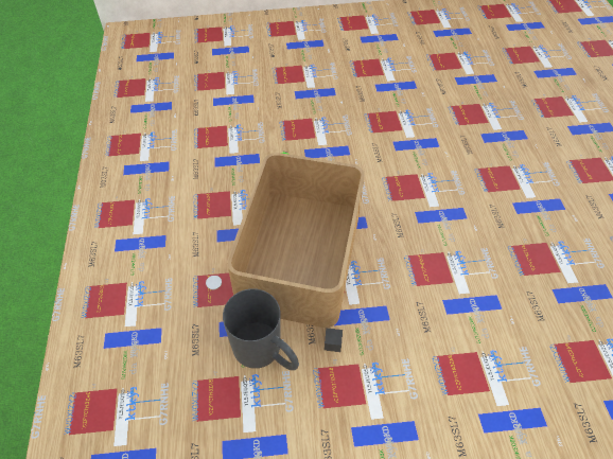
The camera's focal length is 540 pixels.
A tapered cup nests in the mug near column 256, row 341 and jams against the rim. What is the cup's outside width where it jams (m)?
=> Approximately 0.073 m
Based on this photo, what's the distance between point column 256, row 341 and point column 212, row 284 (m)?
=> Approximately 0.181 m
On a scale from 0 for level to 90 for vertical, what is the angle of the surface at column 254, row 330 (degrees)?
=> Approximately 0 degrees
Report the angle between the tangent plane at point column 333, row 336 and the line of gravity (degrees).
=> Approximately 90 degrees
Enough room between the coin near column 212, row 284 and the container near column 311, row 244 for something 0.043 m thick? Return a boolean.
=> False
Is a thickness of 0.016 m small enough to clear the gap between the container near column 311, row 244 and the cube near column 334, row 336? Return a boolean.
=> False
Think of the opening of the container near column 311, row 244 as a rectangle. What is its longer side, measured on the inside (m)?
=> Approximately 0.221 m
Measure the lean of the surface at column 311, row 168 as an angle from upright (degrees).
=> Approximately 0 degrees
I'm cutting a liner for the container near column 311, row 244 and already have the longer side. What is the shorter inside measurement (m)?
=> Approximately 0.150 m
